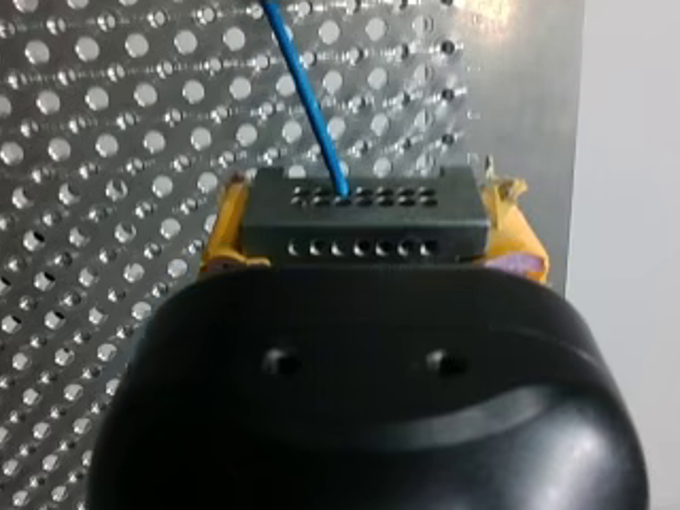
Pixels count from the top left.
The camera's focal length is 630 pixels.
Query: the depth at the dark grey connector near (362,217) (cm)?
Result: 11.0 centimeters
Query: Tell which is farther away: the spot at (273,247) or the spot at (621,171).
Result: the spot at (621,171)
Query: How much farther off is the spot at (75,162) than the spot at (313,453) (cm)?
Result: 21.9 centimeters
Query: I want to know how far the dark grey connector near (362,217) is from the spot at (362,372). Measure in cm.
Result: 4.7 centimeters
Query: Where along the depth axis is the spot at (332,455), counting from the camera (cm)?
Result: 6.0 centimeters
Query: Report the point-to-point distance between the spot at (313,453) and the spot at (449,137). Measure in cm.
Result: 25.2 centimeters
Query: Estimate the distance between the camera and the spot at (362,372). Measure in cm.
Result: 6.7 centimeters
